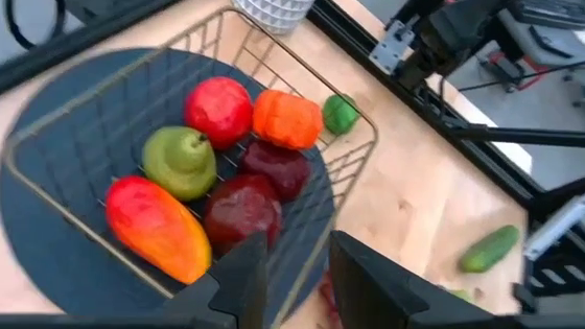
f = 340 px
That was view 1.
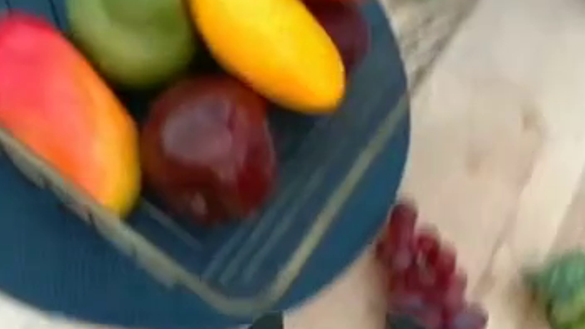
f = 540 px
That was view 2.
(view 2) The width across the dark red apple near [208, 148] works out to 0.071 metres.
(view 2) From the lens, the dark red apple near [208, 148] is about 0.276 metres away.
